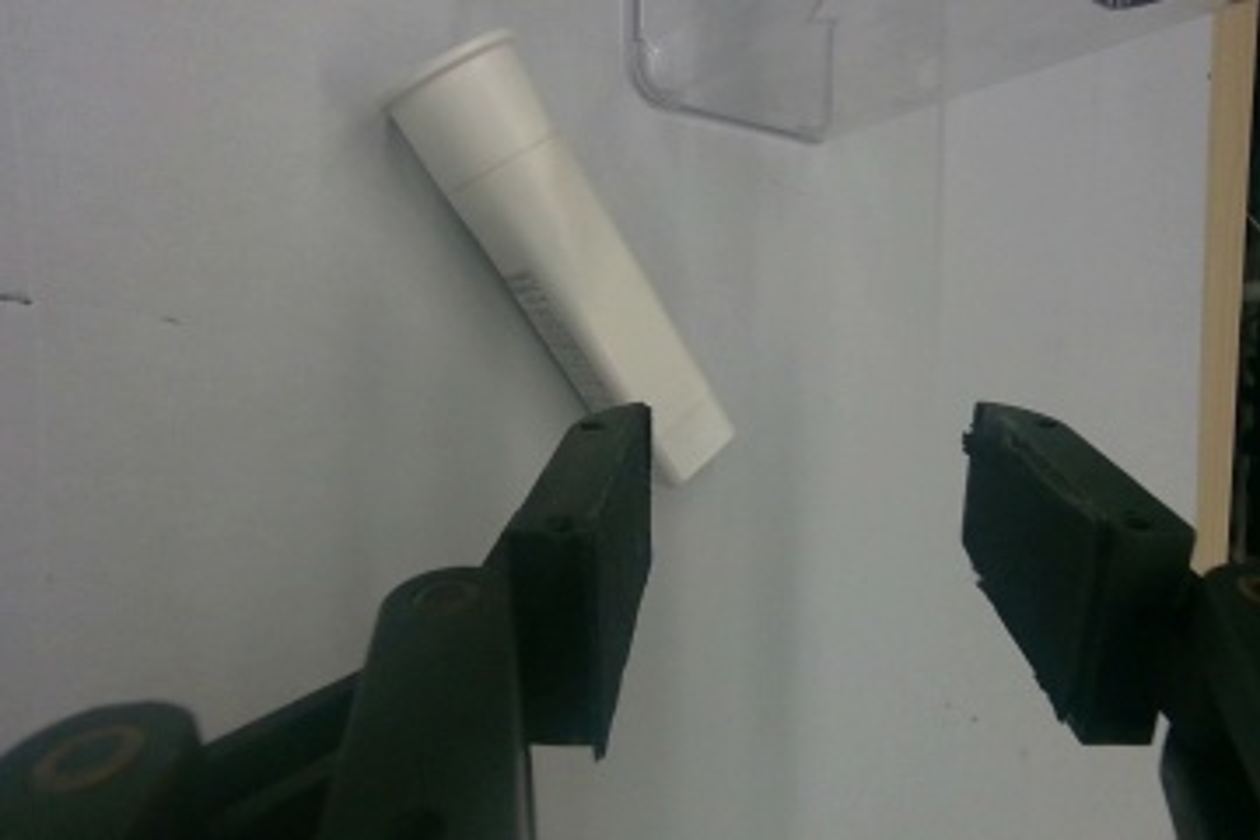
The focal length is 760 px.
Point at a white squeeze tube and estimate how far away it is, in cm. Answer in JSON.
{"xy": [467, 110], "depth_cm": 12.4}
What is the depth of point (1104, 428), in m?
0.288
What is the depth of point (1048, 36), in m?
0.133
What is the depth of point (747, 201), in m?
0.187
